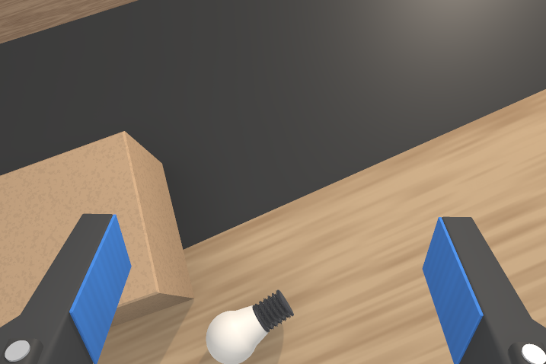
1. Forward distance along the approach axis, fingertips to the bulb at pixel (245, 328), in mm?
15mm
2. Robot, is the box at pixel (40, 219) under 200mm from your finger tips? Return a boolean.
true
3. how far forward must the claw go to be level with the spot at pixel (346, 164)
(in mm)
89mm
